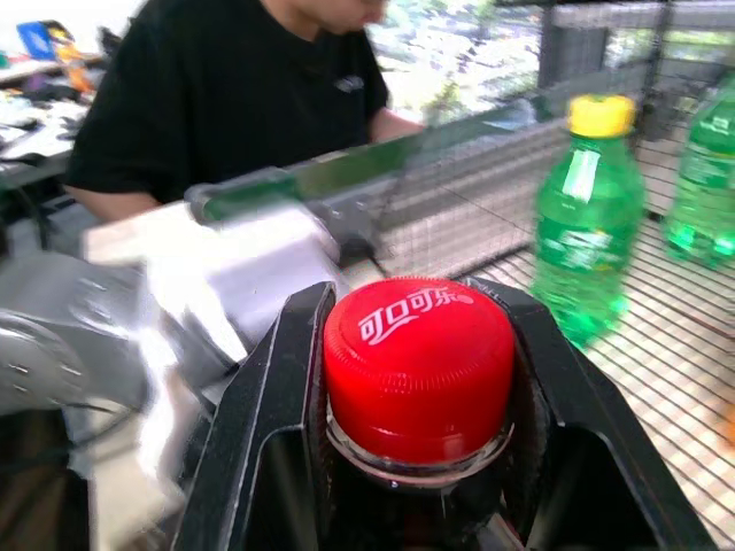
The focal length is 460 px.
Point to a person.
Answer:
(230, 93)

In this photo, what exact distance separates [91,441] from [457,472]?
0.30 meters

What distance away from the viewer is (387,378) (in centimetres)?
6.1

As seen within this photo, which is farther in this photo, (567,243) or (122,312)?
(567,243)

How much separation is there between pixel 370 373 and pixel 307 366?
10 mm

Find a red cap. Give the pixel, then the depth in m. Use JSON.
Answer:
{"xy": [418, 358], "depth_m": 0.063}

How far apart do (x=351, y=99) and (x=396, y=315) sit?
2.640 ft

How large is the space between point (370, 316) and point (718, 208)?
14.09 inches

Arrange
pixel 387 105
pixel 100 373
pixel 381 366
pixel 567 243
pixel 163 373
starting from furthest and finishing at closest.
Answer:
1. pixel 387 105
2. pixel 567 243
3. pixel 100 373
4. pixel 163 373
5. pixel 381 366

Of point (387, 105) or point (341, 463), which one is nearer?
point (341, 463)

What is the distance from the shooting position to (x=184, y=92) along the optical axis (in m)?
0.63

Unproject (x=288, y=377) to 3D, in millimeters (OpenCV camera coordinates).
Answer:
(-11, 15, 65)

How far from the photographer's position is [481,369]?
0.205 feet

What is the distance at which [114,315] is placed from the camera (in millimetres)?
179

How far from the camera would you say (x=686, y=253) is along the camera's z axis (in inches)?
13.74

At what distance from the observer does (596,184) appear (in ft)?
0.78

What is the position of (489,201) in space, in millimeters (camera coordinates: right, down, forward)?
(137, -78, 485)

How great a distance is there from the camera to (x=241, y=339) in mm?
110

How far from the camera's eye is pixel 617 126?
0.23 metres
